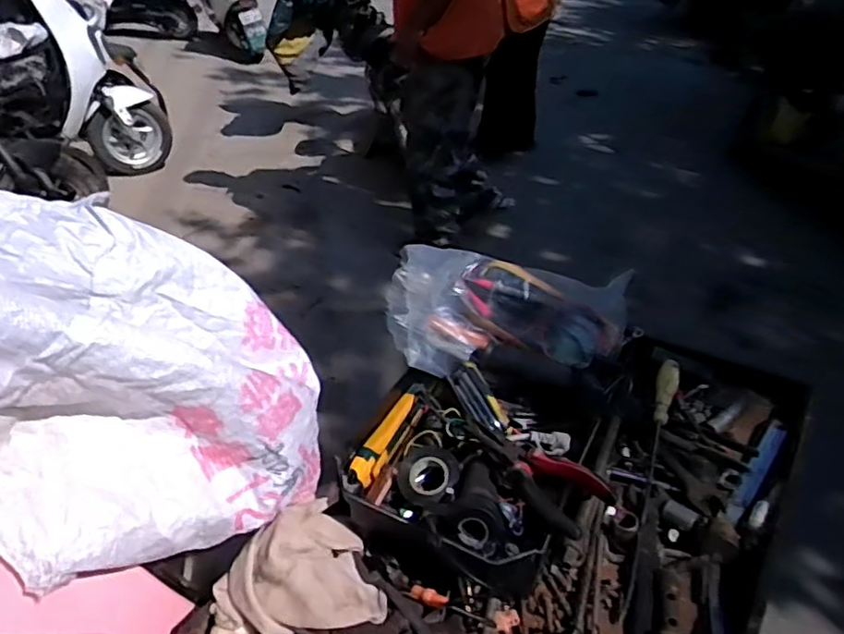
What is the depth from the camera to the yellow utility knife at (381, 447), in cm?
65.7
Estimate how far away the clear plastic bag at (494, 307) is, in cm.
71.7
